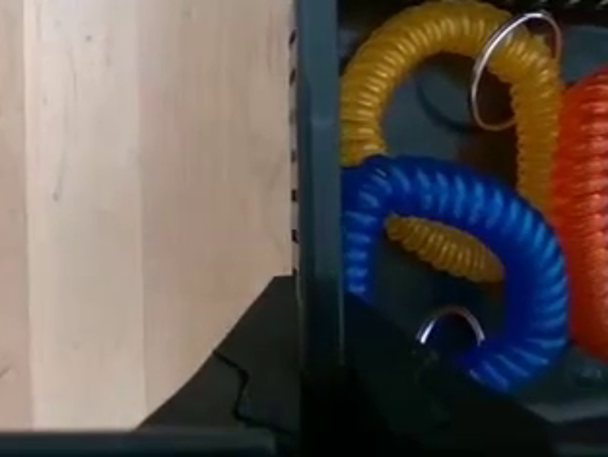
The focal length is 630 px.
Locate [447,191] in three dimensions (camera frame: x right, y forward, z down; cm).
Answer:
(3.7, 16.8, -1.0)

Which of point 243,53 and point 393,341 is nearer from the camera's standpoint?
point 393,341

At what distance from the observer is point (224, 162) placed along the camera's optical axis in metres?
0.268

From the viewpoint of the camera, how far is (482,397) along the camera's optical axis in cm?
6.8

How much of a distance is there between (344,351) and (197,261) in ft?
0.641

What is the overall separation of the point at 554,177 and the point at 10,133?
201 millimetres

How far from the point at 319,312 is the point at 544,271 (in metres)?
0.113

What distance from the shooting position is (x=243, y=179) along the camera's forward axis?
271 mm

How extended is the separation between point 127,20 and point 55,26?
3.0 centimetres

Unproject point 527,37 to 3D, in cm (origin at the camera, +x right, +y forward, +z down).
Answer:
(6.9, 20.0, -6.0)

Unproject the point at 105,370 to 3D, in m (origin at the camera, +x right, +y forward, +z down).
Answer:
(-0.083, 0.258, 0.059)

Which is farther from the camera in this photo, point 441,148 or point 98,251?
point 98,251

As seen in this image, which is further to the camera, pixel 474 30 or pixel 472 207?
pixel 474 30

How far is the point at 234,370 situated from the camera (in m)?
0.071

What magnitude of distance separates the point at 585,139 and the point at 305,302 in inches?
5.82

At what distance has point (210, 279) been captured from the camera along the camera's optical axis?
269mm

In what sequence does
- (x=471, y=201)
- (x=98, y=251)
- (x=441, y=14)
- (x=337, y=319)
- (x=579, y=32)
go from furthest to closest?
(x=98, y=251) > (x=579, y=32) > (x=441, y=14) > (x=471, y=201) > (x=337, y=319)

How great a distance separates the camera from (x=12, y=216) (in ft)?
0.803

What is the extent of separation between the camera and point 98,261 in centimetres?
25.5

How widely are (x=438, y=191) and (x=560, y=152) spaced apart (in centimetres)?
5.5

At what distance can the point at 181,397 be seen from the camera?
65 millimetres

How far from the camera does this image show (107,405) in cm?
25.9

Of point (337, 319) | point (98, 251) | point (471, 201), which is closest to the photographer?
point (337, 319)
